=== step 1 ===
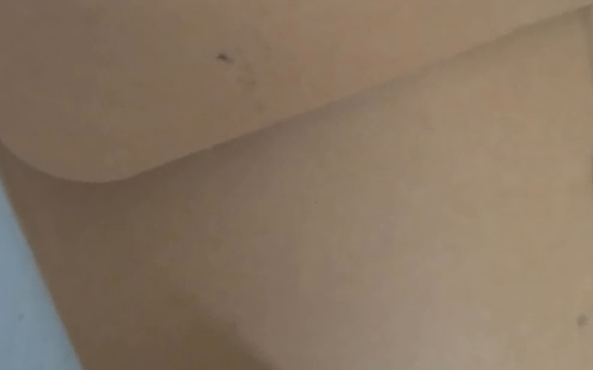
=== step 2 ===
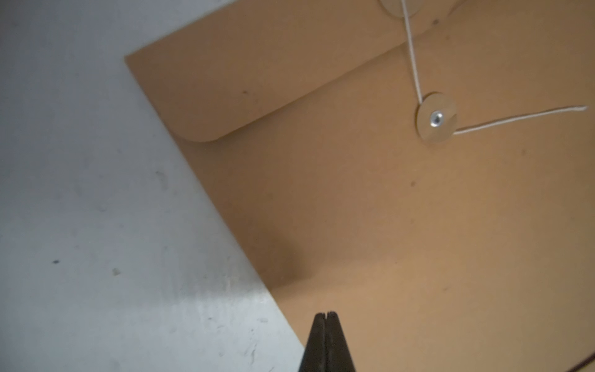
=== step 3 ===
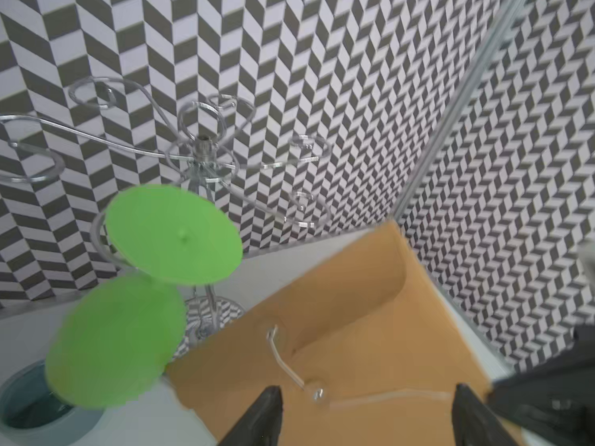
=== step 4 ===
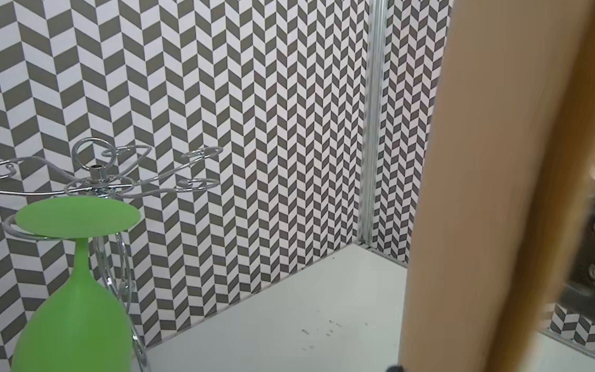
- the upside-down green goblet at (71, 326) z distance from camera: 14.3 in
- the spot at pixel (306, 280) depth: 32.1 in
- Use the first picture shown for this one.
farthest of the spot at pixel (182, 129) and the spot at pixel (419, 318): the spot at pixel (419, 318)
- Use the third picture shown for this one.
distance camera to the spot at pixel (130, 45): 13.8 in
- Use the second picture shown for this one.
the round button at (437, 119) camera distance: 4.4 in
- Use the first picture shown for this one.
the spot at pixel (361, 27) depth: 3.5 in
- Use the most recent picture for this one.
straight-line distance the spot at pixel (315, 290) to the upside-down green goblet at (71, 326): 19.2 in
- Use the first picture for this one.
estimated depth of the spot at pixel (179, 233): 3.5 in
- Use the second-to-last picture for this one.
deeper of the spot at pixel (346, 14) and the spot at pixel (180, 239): the spot at pixel (346, 14)
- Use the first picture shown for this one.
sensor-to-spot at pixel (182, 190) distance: 3.5 in
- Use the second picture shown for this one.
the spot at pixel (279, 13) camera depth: 3.6 in
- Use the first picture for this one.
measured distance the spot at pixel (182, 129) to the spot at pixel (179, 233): 0.7 in
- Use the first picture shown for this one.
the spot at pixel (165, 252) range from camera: 3.5 in
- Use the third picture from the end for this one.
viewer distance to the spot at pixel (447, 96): 4.4 in
